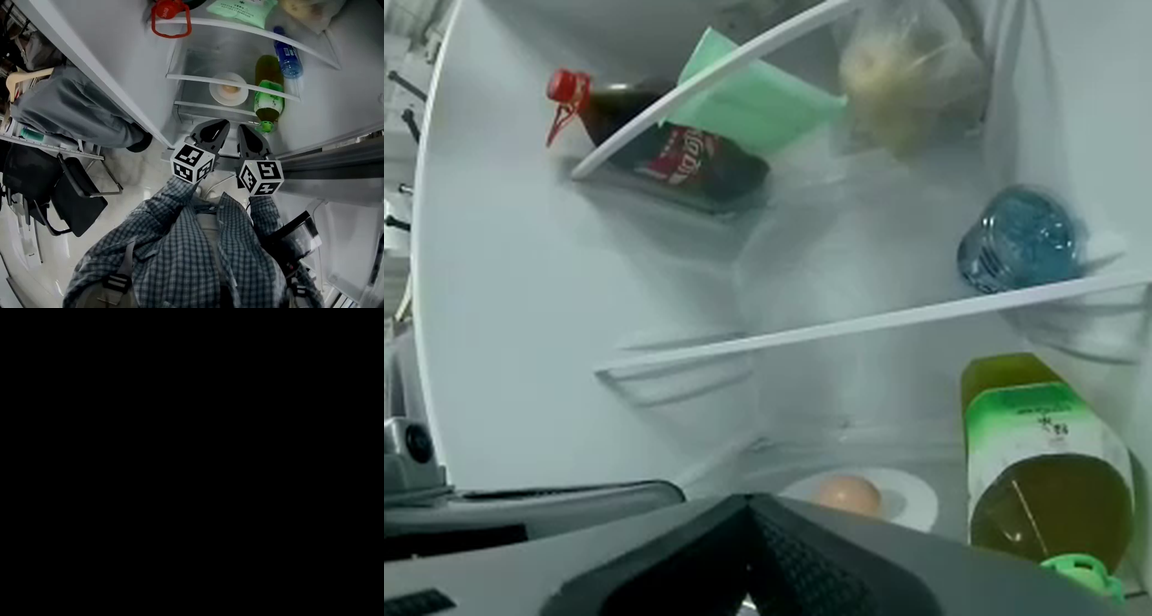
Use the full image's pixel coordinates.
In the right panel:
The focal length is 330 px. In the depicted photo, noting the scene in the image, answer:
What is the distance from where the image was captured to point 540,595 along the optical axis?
0.042 meters

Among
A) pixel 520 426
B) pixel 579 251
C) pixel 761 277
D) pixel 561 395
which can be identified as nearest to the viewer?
pixel 520 426

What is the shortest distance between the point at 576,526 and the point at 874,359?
42.2cm

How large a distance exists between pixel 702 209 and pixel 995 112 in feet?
1.281

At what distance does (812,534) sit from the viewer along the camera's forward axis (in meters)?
0.076

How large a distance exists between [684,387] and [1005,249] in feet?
1.168

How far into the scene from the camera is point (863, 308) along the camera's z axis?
0.457 m

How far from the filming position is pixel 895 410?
43.5 centimetres

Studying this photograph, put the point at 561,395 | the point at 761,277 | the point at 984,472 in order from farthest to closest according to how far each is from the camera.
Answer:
the point at 761,277 → the point at 561,395 → the point at 984,472

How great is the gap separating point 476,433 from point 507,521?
0.611 ft

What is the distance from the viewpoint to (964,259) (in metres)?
0.295

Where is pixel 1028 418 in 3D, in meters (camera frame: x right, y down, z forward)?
(0.146, 0.058, 0.154)

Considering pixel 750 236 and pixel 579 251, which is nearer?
pixel 579 251

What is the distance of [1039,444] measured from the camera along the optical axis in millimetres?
128

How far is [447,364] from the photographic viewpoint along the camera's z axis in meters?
0.183

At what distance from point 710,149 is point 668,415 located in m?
0.308

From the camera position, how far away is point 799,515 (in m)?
0.089

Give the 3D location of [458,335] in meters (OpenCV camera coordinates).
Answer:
(-0.231, 0.016, 0.194)

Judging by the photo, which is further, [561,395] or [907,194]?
[907,194]

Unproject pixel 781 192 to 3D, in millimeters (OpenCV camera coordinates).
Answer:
(21, -179, 506)

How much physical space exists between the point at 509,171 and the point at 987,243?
1.307 ft

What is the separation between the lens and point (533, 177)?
27.0 cm

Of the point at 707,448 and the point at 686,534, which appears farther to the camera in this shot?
the point at 707,448
